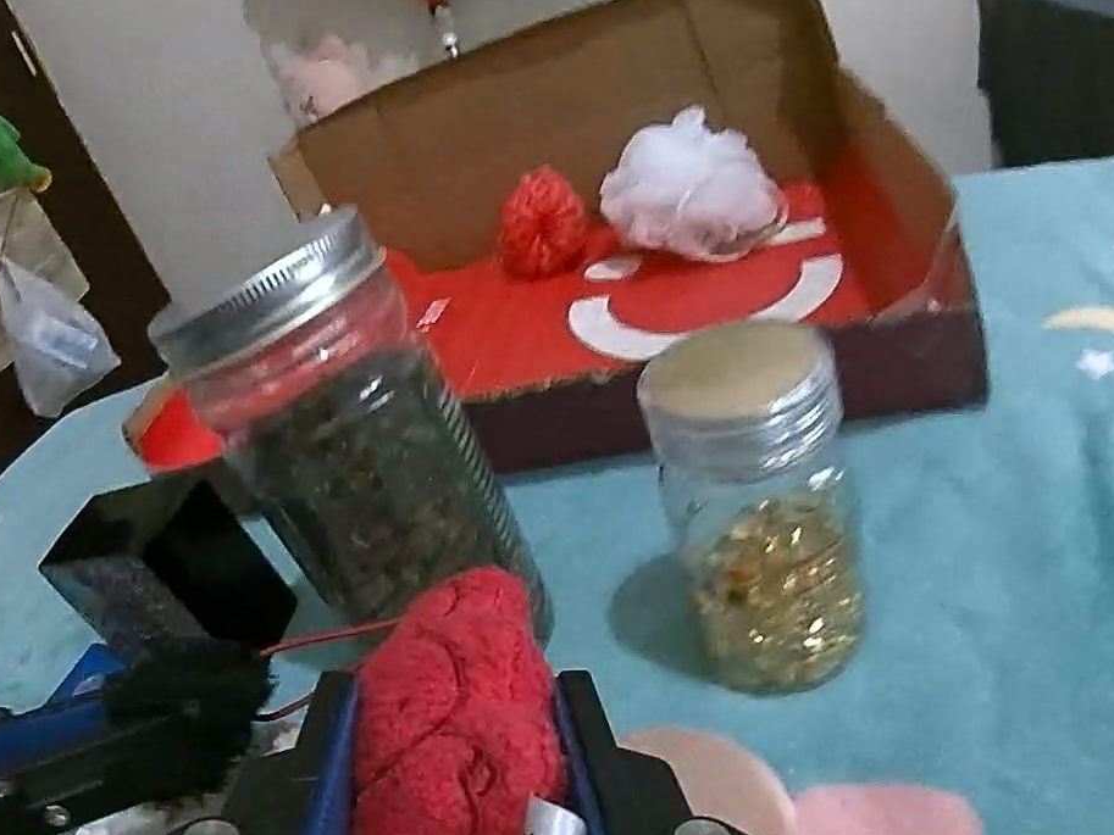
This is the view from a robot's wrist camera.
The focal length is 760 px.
> Would the red pompom at column 547, row 223 go between two walls 1 inch apart?
No.
> nearer the camera? the cardboard box at column 431, row 157 or the metal lid at column 336, row 256
Reply in plain English.
The metal lid is nearer the lens.
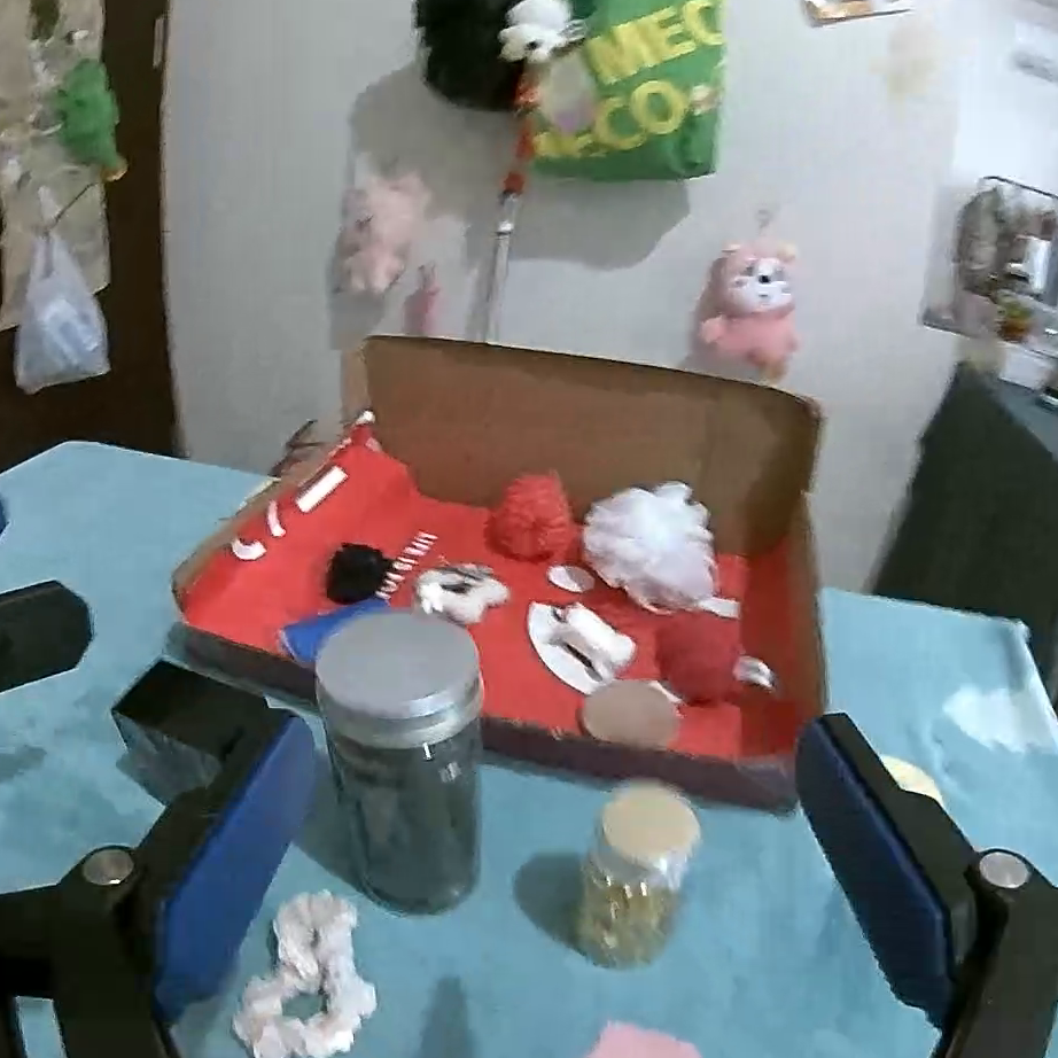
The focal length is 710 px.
> Would the white fluff wad go between two walls 2 inches apart?
No.
> nearer the camera? the cardboard box or the white fluff wad
Reply in plain English.
The white fluff wad is nearer the lens.
